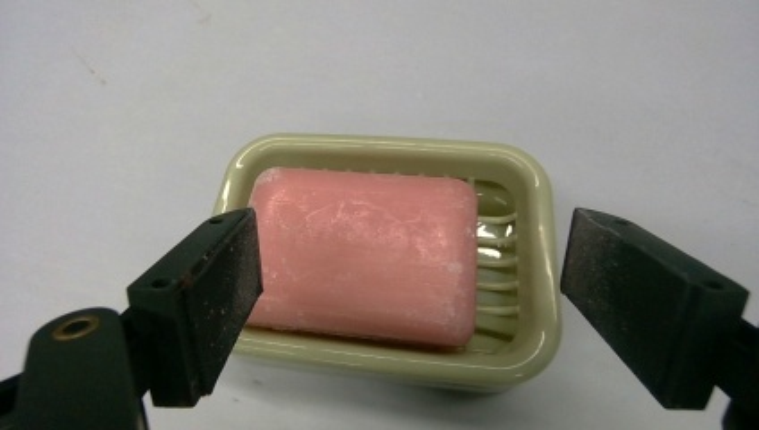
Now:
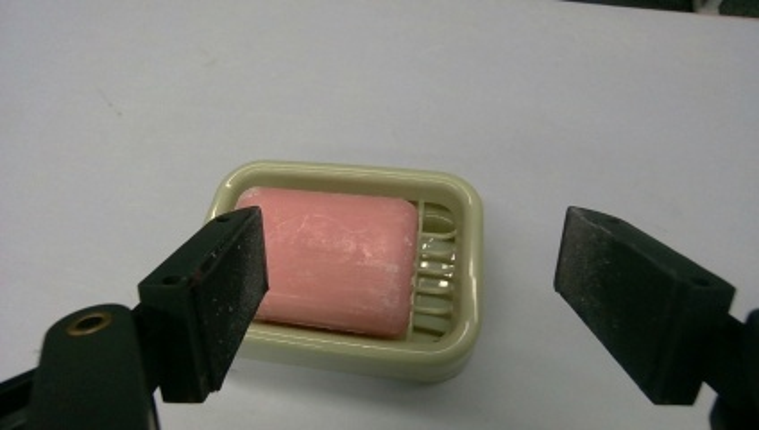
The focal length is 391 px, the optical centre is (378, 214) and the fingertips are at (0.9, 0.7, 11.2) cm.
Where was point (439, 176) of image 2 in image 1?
[497, 149]
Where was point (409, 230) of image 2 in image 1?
[470, 218]
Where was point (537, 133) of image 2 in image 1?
[595, 92]
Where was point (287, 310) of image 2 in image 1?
[326, 322]
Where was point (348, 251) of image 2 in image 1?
[398, 247]
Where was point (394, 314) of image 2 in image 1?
[460, 325]
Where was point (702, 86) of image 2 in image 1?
out of view
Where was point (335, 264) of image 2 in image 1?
[383, 263]
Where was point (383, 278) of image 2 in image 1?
[445, 281]
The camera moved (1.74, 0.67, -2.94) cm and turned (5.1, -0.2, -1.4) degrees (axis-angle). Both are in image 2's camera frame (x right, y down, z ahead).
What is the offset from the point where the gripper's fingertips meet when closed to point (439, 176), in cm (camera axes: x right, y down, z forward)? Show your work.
Same point in image 1: (497, 149)
Lens distortion: small
With the camera's turn undone = (497, 149) rotated by (-5.1, 0.2, 1.4) degrees = (498, 187)
Shift in x = 498 − 439 = 59 px
Pixels from centre = 498 − 378 = 120 px
Depth = (focal length × move right − pixels from centre × move ahead) ÷ shift = (391 × 1.74 − 120 × (-2.94)) ÷ 59 = (680.34 − (-352.8)) ÷ 59 = 1033.14 ÷ 59 = 17.5 cm
Right of the camera = (x − centre x) × depth ÷ focal length = (439 − 378) × 17.5 ÷ 391 = 2.7 cm
Down from the camera = (y − centre y) × depth ÷ focal length = (176 − 214) × 17.5 ÷ 391 = -1.7 cm
Offset = (right, down, depth) − fingertips = (2.7, -1.7, 17.5) − (0.9, 0.7, 11.2) = (1.8, -2.4, 6.3) cm
Between the fingers? no
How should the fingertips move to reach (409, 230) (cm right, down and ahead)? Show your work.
Same point in image 1: (470, 218)
Lens distortion: small
With the camera's turn undone = (470, 218) rotated by (-5.1, 0.2, 1.4) degrees = (471, 255)
Shift in x = 471 − 409 = 62 px
Pixels from centre = 471 − 378 = 93 px
Depth = (focal length × move right − pixels from centre × move ahead) ÷ shift = (391 × 1.74 − 93 × (-2.94)) ÷ 62 = (680.34 − (-273.42)) ÷ 62 = 953.76 ÷ 62 = 15.4 cm
Right of the camera = (x − centre x) × depth ÷ focal length = (409 − 378) × 15.4 ÷ 391 = 1.2 cm
Down from the camera = (y − centre y) × depth ÷ focal length = (230 − 214) × 15.4 ÷ 391 = 0.6 cm
Offset = (right, down, depth) − fingertips = (1.2, 0.6, 15.4) − (0.9, 0.7, 11.2) = (0.3, -0.1, 4.2) cm
Between the fingers? no
